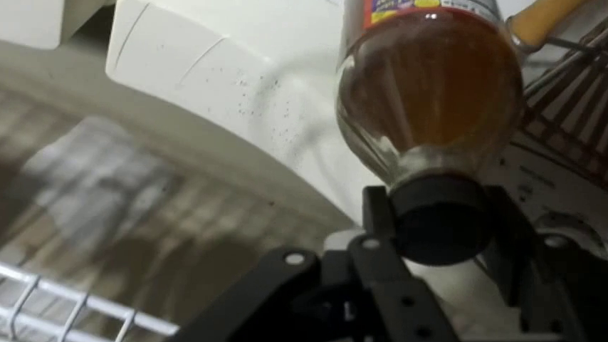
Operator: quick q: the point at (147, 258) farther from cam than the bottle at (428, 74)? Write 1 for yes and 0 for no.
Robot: 1
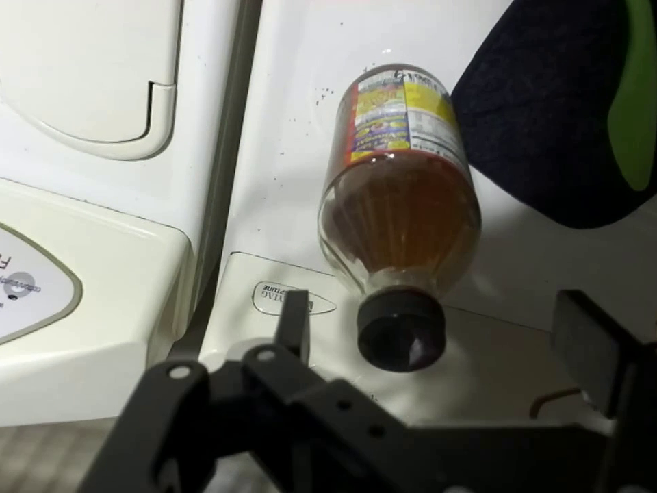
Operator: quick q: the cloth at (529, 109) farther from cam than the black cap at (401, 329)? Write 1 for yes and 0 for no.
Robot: 1
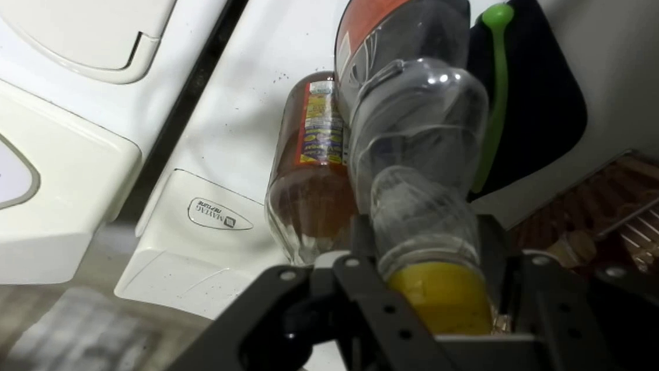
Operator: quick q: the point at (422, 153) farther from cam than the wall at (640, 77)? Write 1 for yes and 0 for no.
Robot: 0
